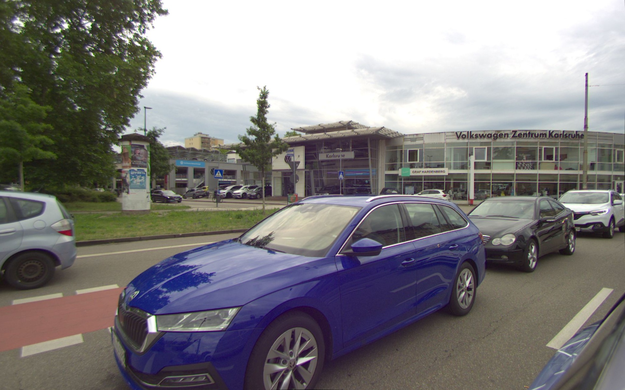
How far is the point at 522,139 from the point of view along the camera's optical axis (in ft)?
106

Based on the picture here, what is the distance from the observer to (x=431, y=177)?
39.7 m

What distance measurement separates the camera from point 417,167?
34.9 meters

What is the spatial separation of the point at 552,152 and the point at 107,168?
42.9 meters

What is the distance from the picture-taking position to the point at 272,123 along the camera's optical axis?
17.4 m

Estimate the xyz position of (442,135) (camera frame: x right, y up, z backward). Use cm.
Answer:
(1405, 569, -3386)

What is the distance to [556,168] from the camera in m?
32.0

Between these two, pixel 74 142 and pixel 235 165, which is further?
pixel 235 165

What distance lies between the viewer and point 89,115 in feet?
70.5

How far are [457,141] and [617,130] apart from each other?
52.7 feet

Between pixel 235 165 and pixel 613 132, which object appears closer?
pixel 613 132

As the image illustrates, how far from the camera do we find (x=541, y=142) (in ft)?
110

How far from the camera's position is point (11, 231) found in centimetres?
482

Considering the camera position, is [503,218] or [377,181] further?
[377,181]

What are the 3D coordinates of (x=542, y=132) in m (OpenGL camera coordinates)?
(23.03, 5.62, -31.81)

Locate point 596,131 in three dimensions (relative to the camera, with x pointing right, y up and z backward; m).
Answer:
(28.91, 5.76, -32.46)

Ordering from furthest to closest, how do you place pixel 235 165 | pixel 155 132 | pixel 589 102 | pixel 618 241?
pixel 235 165 → pixel 589 102 → pixel 155 132 → pixel 618 241

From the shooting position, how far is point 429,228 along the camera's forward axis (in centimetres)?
418

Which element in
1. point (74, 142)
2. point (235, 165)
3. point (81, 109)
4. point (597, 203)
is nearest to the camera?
point (597, 203)

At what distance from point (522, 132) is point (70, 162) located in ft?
128

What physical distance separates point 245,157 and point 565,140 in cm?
3365

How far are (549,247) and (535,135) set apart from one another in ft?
102

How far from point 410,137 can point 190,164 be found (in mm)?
50482
